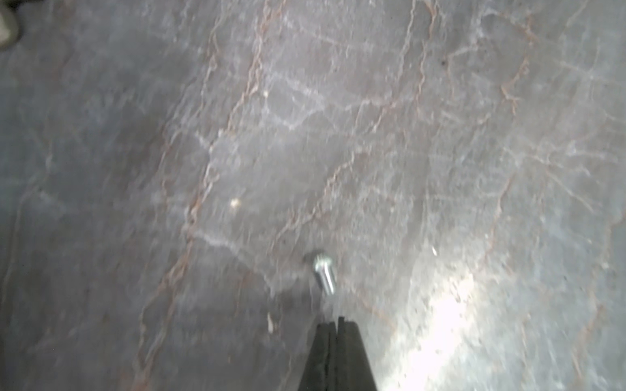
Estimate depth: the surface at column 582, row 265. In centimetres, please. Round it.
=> 11cm.
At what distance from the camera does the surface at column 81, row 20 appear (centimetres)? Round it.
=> 12cm.
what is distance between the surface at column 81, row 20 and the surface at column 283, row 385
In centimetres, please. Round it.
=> 16cm.
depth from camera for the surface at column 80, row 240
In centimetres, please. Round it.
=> 11cm.
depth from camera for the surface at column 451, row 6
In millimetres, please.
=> 118mm.
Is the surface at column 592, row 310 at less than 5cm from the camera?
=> No.
